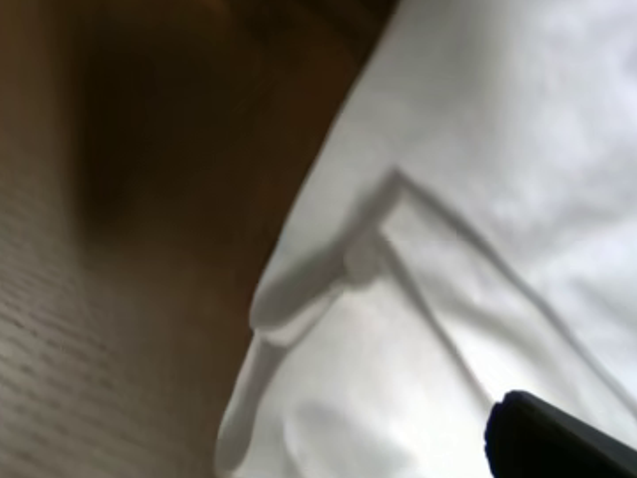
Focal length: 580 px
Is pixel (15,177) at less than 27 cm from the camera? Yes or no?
Yes
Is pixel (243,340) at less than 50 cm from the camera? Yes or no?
Yes
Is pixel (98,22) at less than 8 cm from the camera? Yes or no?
No
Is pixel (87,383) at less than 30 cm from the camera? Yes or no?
Yes
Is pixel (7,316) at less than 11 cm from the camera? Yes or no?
No
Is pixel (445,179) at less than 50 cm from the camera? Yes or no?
Yes
